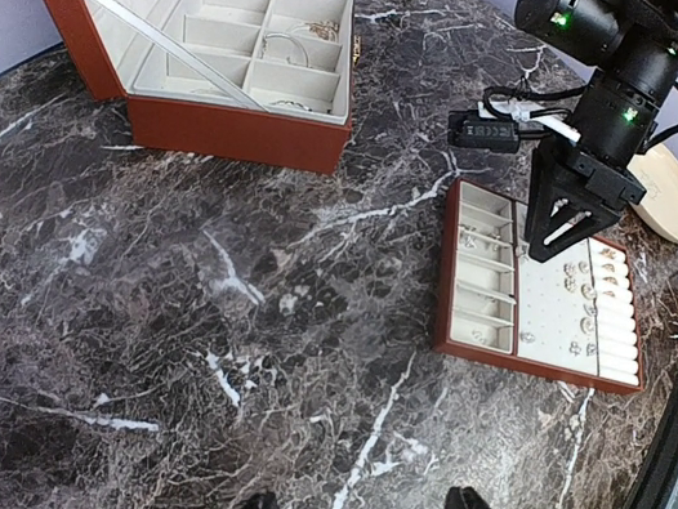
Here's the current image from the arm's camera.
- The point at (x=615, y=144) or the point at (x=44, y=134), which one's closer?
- The closer one is the point at (x=615, y=144).
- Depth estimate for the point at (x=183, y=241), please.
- Close to 12.2 inches.
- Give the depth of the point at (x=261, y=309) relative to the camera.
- Estimated at 11.9 inches.
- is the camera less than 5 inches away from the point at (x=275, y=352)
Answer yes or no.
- no
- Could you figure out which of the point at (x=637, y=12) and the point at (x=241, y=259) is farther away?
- Farther: the point at (x=241, y=259)
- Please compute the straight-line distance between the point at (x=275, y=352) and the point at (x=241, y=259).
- 2.9 inches
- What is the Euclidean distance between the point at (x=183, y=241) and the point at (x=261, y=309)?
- About 3.0 inches apart.
